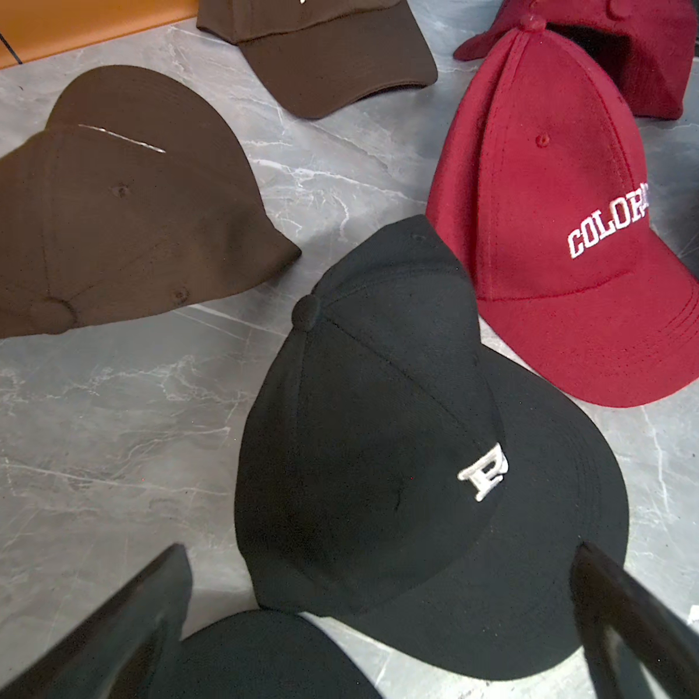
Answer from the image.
If the arm on the image's right takes whichever of the two is further right, which does it take, the red COLORADO cap near (593, 302) or the black cap near (430, 479)? Return JSON. Answer: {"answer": "the red COLORADO cap"}
To crop the red COLORADO cap near (593, 302) out of this picture while leaving the black cap near (430, 479) in, which edge, left or right, should the crop come from? Return JSON. Answer: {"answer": "right"}
Would an on-camera flash light the black cap near (430, 479) more strongly than the red COLORADO cap near (593, 302)? Return JSON. Answer: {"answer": "yes"}
Zoomed in at the top of this image and scrolling down, which of the black cap near (430, 479) or the red COLORADO cap near (593, 302) comes into view first? Return JSON. Answer: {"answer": "the red COLORADO cap"}
